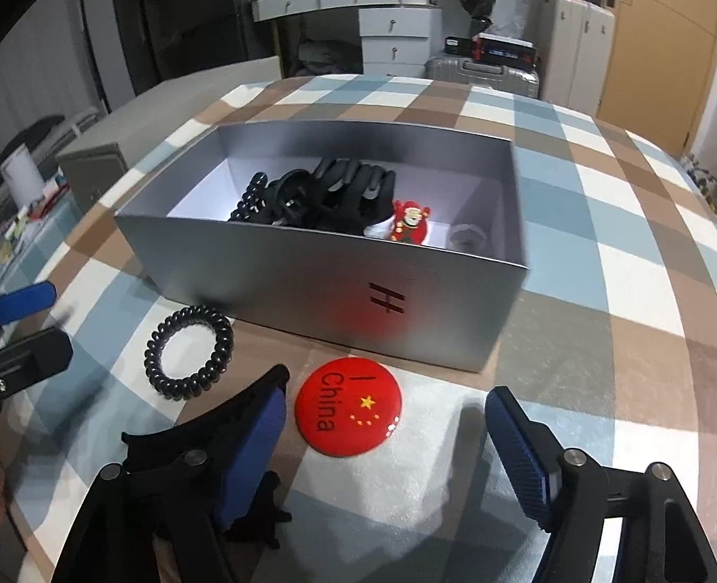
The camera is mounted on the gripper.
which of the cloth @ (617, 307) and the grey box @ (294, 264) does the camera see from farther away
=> The cloth sits farther back.
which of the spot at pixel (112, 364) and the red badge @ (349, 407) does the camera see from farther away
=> The spot at pixel (112, 364) sits farther back.
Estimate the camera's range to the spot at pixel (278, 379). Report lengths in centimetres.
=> About 11.6 centimetres.
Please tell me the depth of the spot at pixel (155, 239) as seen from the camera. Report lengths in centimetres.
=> The depth is 12.9 centimetres.
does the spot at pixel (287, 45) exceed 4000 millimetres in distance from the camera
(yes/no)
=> no
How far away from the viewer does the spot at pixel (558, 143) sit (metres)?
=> I'd estimate 0.277 metres.
